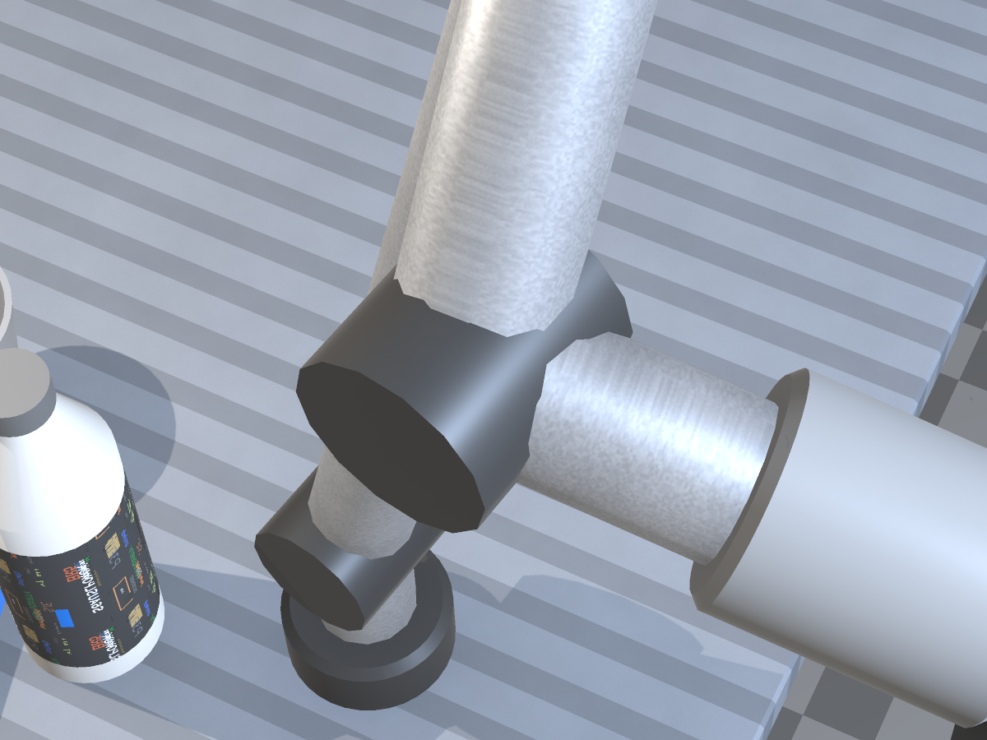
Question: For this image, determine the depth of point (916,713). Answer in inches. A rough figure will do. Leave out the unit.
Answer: 66

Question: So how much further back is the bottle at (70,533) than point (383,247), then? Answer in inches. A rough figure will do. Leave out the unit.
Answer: 7

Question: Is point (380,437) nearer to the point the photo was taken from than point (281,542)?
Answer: Yes.

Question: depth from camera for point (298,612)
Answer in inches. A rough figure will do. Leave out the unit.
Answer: 37

